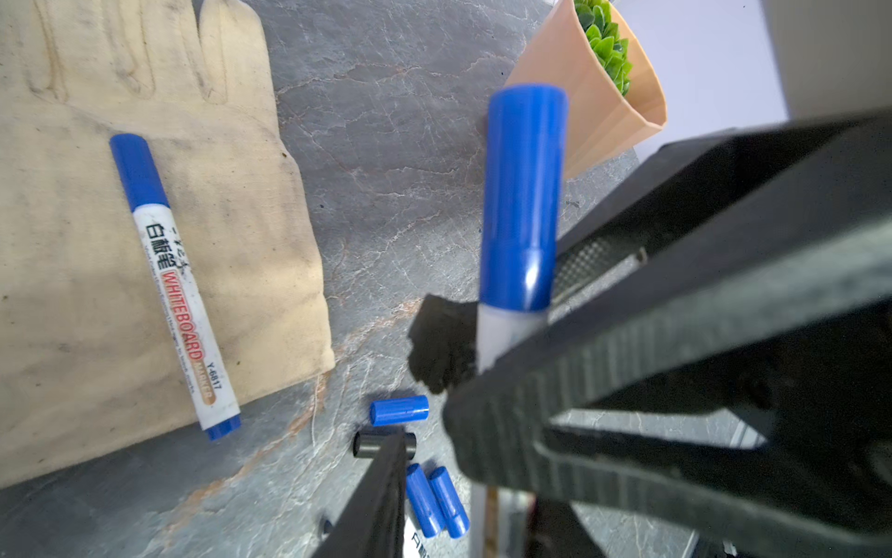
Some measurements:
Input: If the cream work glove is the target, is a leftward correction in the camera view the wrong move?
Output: no
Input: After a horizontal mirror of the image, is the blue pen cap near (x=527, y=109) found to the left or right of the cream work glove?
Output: left
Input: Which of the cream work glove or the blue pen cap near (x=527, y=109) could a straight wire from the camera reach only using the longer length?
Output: the cream work glove
